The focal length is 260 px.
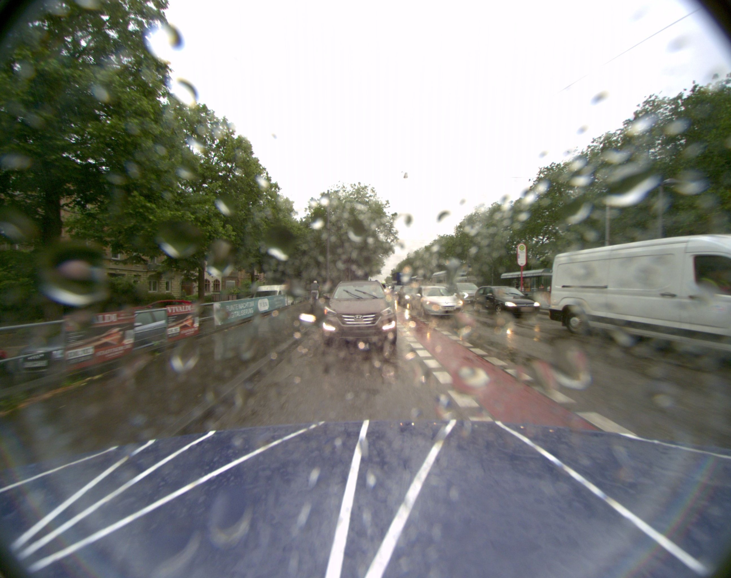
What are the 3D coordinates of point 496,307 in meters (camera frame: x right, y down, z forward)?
(5.84, 0.70, 11.60)

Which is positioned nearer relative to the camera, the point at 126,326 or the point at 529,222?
the point at 126,326

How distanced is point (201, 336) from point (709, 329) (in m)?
11.1

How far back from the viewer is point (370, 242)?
45058mm

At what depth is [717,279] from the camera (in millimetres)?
4633

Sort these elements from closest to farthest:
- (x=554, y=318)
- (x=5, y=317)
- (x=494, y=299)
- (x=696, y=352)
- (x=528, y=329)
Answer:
(x=696, y=352), (x=554, y=318), (x=528, y=329), (x=494, y=299), (x=5, y=317)

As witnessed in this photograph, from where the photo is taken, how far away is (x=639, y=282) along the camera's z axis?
18.6 feet

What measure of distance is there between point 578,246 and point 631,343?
110ft

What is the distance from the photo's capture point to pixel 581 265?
283 inches

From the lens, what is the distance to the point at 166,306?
18.2m

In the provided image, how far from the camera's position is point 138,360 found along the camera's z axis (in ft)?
16.7

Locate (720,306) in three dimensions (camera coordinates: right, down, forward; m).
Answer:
(6.03, 0.24, 4.38)

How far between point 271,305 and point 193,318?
19.0ft

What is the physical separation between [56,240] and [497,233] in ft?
182

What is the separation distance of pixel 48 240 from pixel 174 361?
11.3 meters

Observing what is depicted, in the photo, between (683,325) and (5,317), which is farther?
(5,317)

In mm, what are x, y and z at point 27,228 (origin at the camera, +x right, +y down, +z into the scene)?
(-13741, -2572, 10381)

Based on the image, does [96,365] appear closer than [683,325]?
Yes

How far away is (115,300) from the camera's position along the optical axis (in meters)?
19.9

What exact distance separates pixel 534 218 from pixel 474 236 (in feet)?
59.2

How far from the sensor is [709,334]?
4.51m

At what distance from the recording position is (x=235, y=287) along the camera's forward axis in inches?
1930

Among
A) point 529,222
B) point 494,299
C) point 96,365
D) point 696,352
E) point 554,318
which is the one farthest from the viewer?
point 529,222
